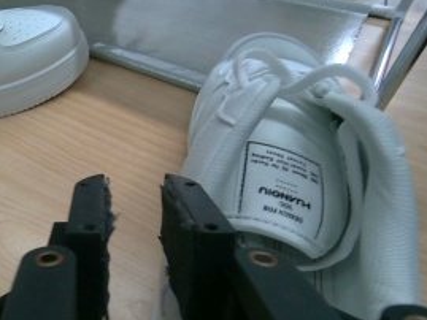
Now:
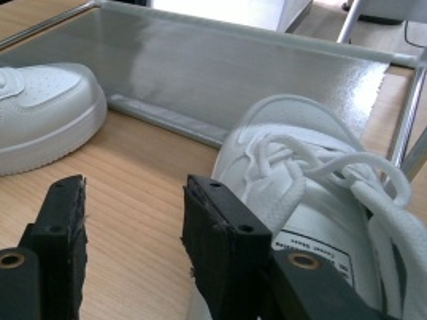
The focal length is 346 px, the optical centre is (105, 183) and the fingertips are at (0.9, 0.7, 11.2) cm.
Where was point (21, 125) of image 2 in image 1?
[1, 66]
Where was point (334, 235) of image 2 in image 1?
[306, 148]
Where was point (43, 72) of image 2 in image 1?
[23, 13]
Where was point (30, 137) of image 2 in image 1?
[12, 78]
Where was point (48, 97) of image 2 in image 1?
[29, 37]
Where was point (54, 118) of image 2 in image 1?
[35, 59]
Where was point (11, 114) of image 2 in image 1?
out of view
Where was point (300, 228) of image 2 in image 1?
[273, 141]
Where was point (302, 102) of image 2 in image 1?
[282, 39]
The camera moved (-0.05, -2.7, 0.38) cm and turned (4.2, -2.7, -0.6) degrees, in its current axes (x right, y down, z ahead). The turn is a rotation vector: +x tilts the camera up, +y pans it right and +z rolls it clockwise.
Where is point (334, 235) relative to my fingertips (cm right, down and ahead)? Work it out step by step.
Match in image 1: (306, 148)
Lens distortion: small
Corrected for the turn = (306, 148) rotated by (-4.2, 2.7, 0.6) degrees = (328, 175)
Parallax in y = 175 - 235 = -60 px
Pixels from centre = 175 - 183 = -8 px
Depth = (focal length * move down - pixels from centre * move ahead) / parallax = (346 * (-2.7) - (-8) * 0.38) / (-60) = (-934.2 - (-3.04)) / (-60) = -931.16 / (-60) = 15.5 cm
Right of the camera = (x - centre x) * depth / focal length = (334 - 105) * 15.5 / 346 = 10.3 cm
Down from the camera = (y - centre y) * depth / focal length = (235 - 183) * 15.5 / 346 = 2.3 cm
From the fingertips = (right, down, depth) - fingertips = (10.3, 2.3, 15.5) - (0.9, 0.7, 11.2) = (9.4, 1.6, 4.3) cm
If I closed now, would that point be between the fingertips? no
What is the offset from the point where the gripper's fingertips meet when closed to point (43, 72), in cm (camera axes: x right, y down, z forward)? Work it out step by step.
Match in image 1: (23, 13)
Lens distortion: small
Corrected for the turn = (23, 13) rotated by (-4.2, 2.7, 0.6) degrees = (44, 44)
Parallax in y = 44 - 72 = -28 px
Pixels from centre = 44 - 183 = -139 px
Depth = (focal length * move down - pixels from centre * move ahead) / parallax = (346 * (-2.7) - (-139) * 0.38) / (-28) = (-934.2 - (-52.82)) / (-28) = -881.38 / (-28) = 31.5 cm
Right of the camera = (x - centre x) * depth / focal length = (43 - 105) * 31.5 / 346 = -5.6 cm
Down from the camera = (y - centre y) * depth / focal length = (72 - 183) * 31.5 / 346 = -10.1 cm
From the fingertips = (right, down, depth) - fingertips = (-5.6, -10.1, 31.5) - (0.9, 0.7, 11.2) = (-6.5, -10.8, 20.3) cm
If I closed now, would that point be between the fingertips? no
